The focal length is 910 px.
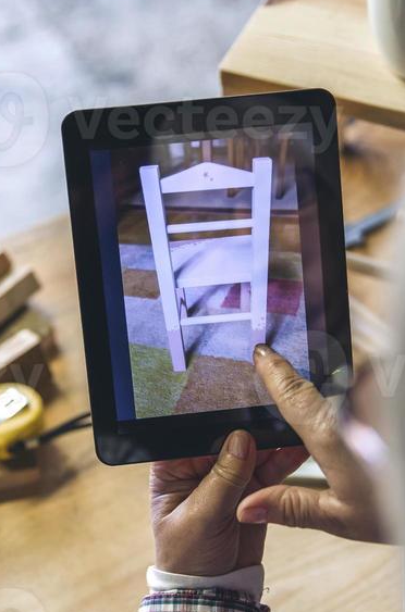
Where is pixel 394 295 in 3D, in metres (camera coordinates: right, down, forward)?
(0.07, 0.00, 0.31)

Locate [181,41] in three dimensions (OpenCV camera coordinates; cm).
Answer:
(-4, -54, 191)

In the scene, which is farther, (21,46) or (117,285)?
(21,46)

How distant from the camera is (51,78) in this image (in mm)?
1831

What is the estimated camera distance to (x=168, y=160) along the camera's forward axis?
620mm

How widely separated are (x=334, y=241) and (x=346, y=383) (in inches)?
3.9

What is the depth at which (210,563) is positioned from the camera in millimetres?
624

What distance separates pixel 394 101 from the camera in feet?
2.80

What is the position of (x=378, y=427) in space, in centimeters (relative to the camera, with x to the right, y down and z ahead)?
(12, 8, 59)

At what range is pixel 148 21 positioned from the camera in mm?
1939

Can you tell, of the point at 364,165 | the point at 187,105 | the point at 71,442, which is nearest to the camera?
the point at 187,105

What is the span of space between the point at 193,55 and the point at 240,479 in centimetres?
141

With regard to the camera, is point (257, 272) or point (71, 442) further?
point (71, 442)

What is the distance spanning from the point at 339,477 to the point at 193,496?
11 cm

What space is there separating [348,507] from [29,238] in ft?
1.76

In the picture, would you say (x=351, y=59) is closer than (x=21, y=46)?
Yes

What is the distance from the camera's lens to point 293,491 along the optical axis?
60 centimetres

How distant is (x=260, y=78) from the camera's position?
34.9 inches

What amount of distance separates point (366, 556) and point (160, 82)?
1.29 m

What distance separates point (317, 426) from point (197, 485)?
0.14 m

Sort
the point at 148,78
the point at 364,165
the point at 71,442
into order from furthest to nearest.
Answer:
the point at 148,78 > the point at 364,165 > the point at 71,442

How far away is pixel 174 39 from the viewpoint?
1.91 meters

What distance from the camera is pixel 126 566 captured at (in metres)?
0.75
